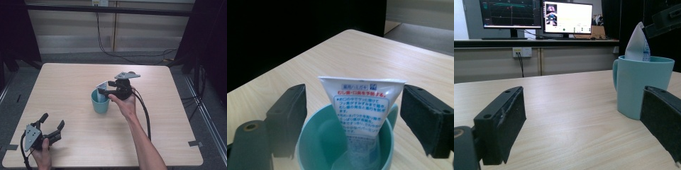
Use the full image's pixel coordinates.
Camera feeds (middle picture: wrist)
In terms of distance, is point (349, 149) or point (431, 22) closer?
point (349, 149)

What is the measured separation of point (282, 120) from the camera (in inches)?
2.57

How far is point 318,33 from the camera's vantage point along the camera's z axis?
2.799 feet

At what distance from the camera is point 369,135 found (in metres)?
0.12

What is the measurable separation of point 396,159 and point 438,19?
53.14 inches

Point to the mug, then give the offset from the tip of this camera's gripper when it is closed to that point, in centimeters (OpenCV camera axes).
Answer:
(311, 141), offset (-4.0, 5.5, 5.4)

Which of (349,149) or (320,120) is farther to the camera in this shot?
(320,120)

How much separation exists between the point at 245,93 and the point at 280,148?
386 millimetres

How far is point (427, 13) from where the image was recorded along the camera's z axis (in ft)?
4.04

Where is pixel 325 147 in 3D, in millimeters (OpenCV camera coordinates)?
(-19, 77, 192)

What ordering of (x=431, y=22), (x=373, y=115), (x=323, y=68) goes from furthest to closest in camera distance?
(x=431, y=22) > (x=323, y=68) > (x=373, y=115)

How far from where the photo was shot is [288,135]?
6.9 centimetres

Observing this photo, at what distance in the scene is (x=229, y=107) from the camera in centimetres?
36.1

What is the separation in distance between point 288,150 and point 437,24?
4.894ft

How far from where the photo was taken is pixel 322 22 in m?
0.84

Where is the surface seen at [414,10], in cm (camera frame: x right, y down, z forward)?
(62.3, -63.0, 128.7)

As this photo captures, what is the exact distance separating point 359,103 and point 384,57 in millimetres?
304

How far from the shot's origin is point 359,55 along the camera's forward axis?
0.42 meters
